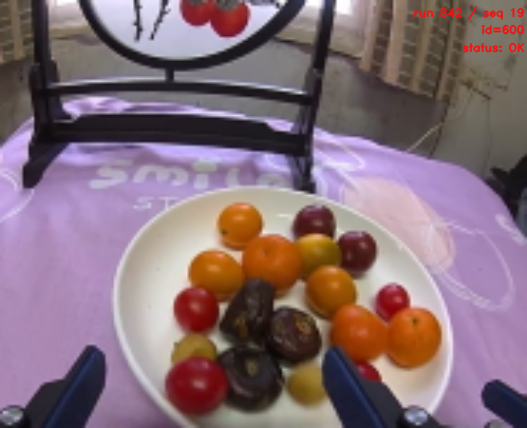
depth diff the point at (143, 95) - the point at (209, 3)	26 in
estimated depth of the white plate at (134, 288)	8 in
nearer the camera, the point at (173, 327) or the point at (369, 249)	the point at (173, 327)
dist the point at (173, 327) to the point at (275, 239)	4 in
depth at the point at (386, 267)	11 in
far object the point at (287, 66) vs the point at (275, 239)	the point at (287, 66)
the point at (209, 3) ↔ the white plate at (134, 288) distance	12 in
